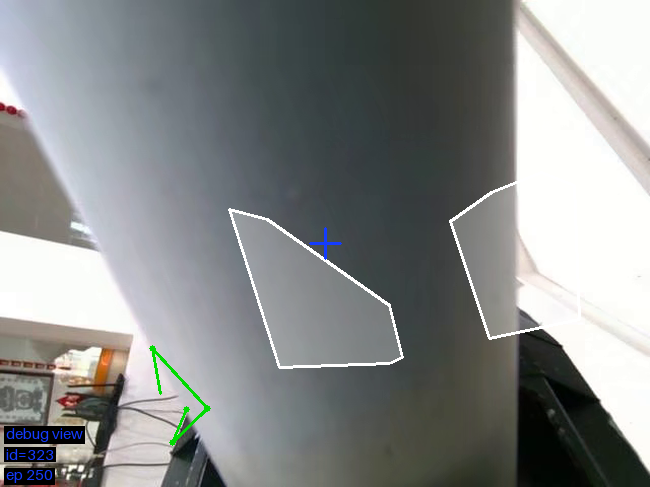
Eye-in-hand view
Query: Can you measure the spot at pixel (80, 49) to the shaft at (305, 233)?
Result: Roughly 3.2 cm
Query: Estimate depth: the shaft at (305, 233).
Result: Roughly 4.9 cm
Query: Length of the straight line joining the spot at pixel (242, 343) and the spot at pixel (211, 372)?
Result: Roughly 0.8 cm
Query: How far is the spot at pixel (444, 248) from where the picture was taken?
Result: Roughly 5.3 cm
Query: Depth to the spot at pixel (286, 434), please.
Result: Roughly 6.2 cm
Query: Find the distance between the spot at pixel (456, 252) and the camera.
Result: Roughly 5.3 cm
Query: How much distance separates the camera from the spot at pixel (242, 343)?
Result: Roughly 5.6 cm
